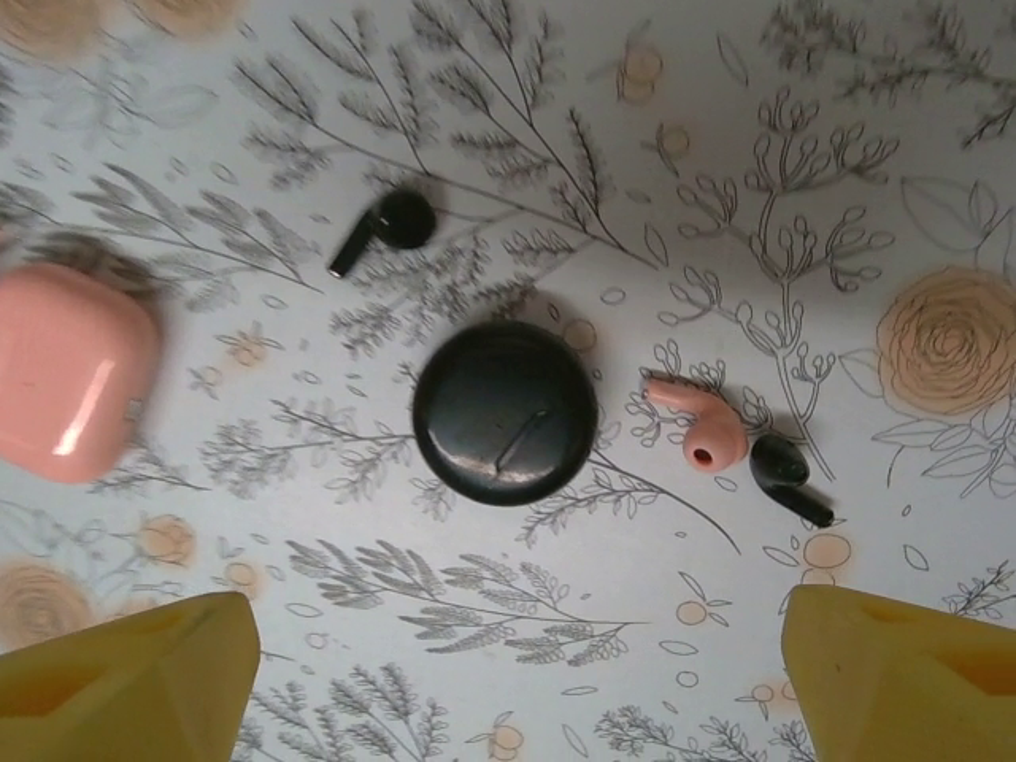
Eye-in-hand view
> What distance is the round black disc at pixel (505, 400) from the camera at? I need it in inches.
6.2 in from the camera.
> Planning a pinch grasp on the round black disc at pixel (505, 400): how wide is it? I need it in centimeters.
Roughly 4.7 cm.
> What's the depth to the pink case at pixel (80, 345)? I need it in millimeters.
163 mm from the camera.
